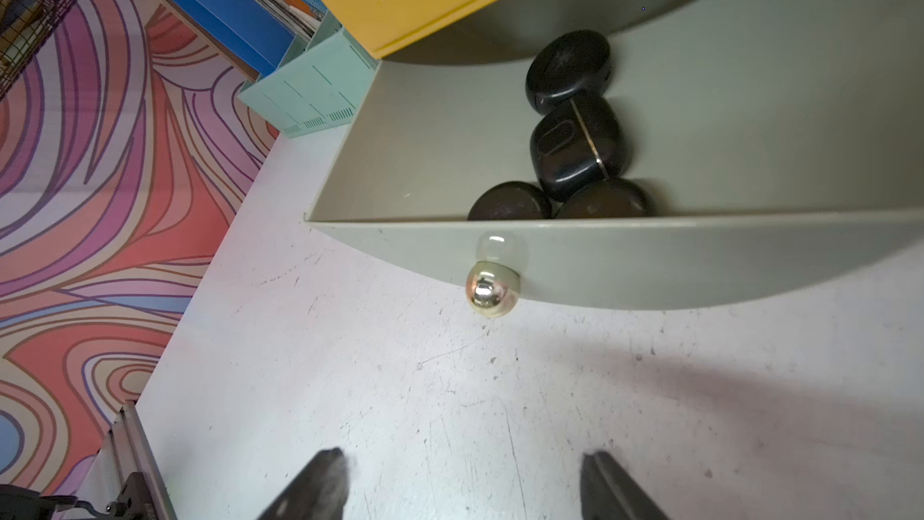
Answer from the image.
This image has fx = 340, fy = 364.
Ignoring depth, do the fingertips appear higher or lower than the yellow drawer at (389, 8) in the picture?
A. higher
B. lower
B
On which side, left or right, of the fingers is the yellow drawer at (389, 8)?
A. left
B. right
A
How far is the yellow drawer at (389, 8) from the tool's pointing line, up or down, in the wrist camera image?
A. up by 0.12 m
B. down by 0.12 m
A
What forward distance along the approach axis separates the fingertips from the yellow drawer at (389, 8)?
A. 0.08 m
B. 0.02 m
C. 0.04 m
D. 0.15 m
D
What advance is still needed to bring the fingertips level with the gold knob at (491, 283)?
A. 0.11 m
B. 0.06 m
B
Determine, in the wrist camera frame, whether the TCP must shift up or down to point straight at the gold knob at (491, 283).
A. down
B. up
B
